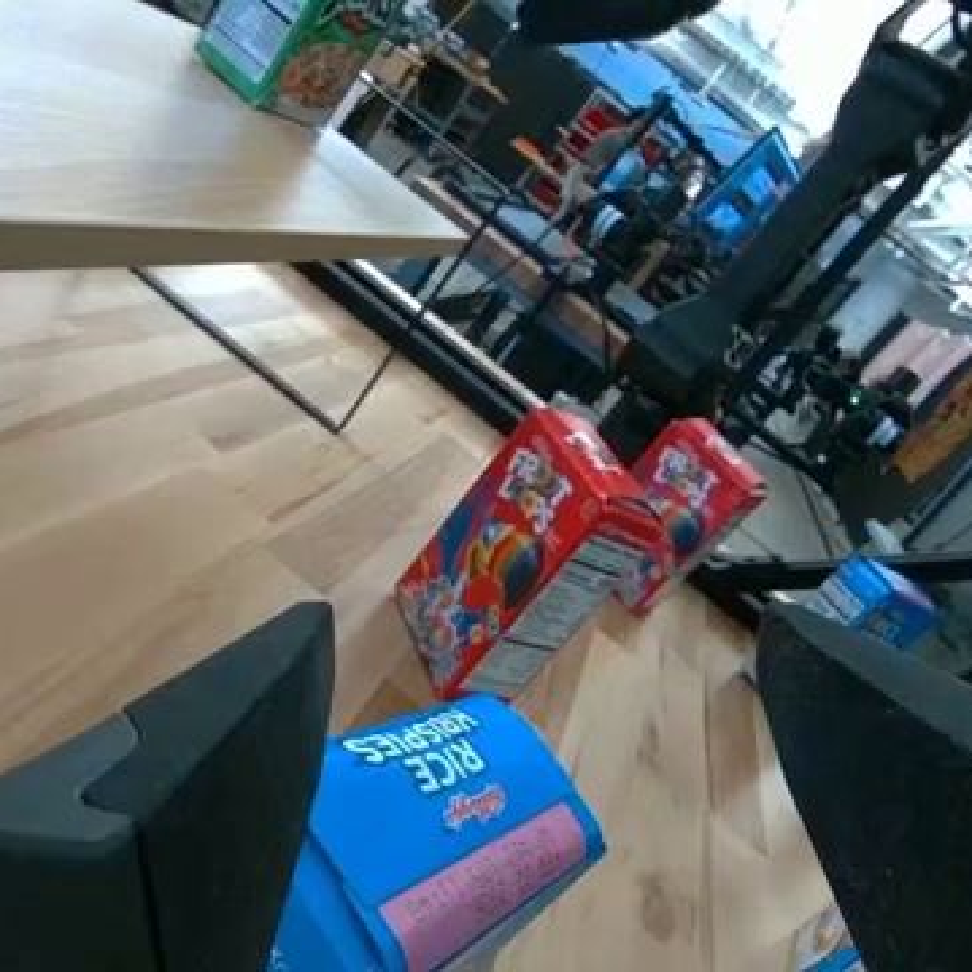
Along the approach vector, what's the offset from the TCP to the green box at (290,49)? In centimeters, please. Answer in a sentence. The approach-axis offset between the TCP and the green box at (290,49) is 35.3 cm.
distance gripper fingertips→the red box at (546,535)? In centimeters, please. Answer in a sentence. The straight-line distance between the gripper tips and the red box at (546,535) is 26.5 cm.
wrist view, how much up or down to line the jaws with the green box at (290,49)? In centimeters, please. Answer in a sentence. In the tool frame, the up-or-down offset from the tool line to the green box at (290,49) is 11.1 cm up.
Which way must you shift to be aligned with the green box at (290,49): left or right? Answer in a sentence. With the gripper as reference, the green box at (290,49) sits to the left.
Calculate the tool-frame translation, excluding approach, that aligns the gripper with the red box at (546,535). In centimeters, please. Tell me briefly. The gripper should go 1.8 cm right and 8.9 cm down.
